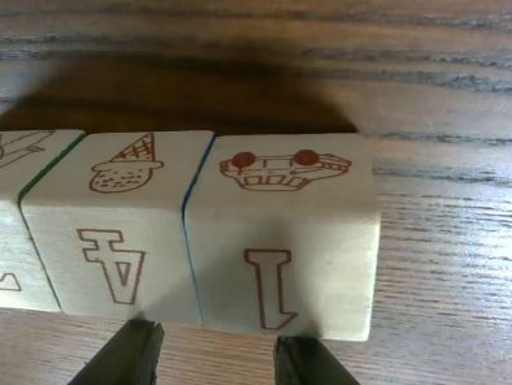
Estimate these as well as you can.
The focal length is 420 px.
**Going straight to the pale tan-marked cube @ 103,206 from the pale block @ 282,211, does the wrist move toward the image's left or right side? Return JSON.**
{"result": "left"}

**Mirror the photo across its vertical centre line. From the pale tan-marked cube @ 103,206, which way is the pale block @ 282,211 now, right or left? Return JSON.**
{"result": "left"}

